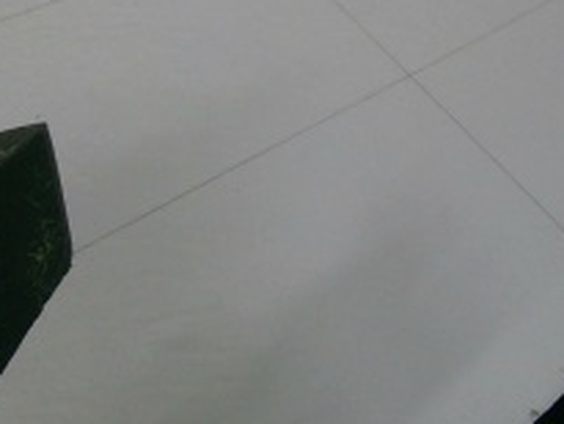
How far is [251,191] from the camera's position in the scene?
181 mm

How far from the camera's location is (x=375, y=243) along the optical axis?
0.575ft

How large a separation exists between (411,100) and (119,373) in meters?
0.13

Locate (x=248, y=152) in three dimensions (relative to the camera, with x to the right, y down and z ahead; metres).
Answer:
(-0.010, -0.019, 0.188)

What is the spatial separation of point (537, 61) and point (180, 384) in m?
0.17

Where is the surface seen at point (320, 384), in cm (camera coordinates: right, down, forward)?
(1.0, 4.4, 15.4)

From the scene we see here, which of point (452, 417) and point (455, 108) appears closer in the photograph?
point (452, 417)

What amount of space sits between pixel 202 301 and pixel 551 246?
0.11 meters

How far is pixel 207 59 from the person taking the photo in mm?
206

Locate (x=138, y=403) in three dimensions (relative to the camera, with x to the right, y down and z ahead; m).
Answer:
(-0.034, 0.046, 0.149)

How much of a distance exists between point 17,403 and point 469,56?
0.596 feet

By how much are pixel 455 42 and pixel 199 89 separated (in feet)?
0.32

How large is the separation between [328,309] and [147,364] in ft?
0.16

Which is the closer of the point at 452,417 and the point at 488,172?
the point at 452,417

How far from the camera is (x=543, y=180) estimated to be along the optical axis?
0.19 meters

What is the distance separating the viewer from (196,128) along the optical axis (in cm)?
19.1

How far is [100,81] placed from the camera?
197 mm

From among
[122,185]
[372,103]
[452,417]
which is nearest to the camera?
[452,417]

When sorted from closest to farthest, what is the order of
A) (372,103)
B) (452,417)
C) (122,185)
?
(452,417)
(122,185)
(372,103)

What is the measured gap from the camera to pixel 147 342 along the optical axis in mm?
156

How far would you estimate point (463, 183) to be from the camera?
189mm

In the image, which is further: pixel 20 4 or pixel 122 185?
pixel 20 4

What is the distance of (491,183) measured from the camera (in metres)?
0.19
